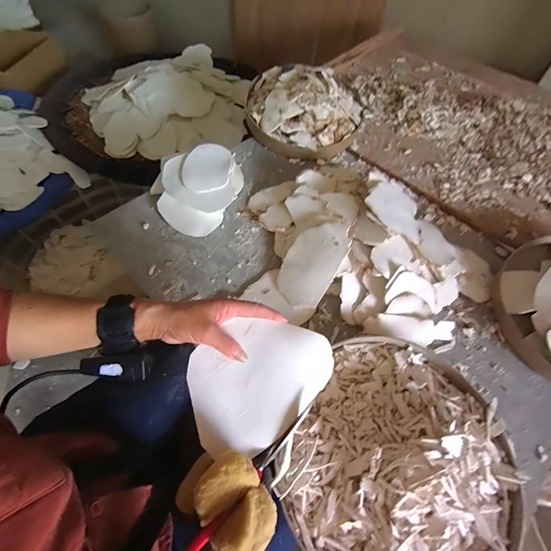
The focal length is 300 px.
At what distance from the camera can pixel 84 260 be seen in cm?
105.3

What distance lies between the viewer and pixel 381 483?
0.349 metres

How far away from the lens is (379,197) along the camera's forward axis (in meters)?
0.548

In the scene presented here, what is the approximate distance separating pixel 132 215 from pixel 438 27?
4.525 ft

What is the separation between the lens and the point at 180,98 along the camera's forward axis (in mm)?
1109

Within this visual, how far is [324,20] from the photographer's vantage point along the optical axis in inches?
50.92

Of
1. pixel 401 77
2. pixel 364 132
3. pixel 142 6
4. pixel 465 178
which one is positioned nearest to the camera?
pixel 465 178

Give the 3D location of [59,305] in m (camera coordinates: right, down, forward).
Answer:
(-0.230, 0.032, 0.317)

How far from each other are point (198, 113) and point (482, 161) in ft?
3.071

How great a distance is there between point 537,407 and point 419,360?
0.616ft

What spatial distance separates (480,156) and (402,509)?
78.4 centimetres

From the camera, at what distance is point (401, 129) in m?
0.792

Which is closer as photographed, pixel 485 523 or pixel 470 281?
pixel 485 523

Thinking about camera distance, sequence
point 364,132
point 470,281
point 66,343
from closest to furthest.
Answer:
point 66,343, point 470,281, point 364,132

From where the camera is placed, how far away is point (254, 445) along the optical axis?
326 mm

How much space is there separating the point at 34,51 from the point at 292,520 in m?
2.091

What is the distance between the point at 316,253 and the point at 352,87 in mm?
636

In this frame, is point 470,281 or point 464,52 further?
point 464,52

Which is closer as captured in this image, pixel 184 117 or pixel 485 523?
pixel 485 523

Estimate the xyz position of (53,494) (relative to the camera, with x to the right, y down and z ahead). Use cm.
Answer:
(-16.6, 16.4, 22.3)

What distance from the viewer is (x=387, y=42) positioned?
3.432ft

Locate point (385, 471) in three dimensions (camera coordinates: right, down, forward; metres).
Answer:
(0.132, 0.234, 0.354)

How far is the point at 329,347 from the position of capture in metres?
0.368
